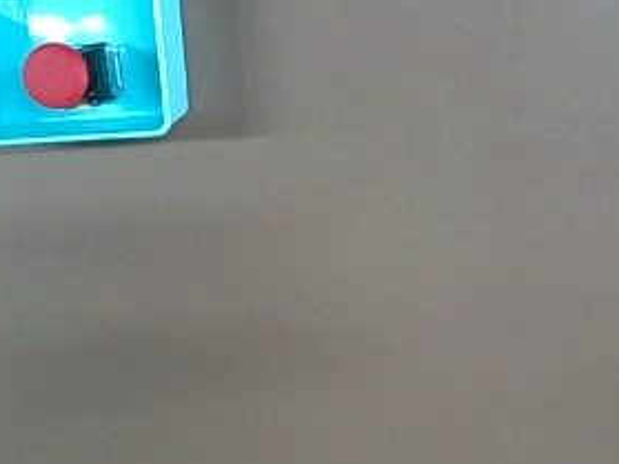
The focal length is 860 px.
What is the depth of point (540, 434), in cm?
59.7
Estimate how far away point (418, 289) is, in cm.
58.7
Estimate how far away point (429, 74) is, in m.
0.567
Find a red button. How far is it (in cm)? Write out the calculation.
Location: (52, 72)
Endpoints: (23, 75), (89, 75)
Span in pixels = 89 - 23 = 66 px
Actual span ≈ 4.0 cm
Distance = focal length * actual span / span in pixels = 860 * 4.0 / 66 = 52.1 cm
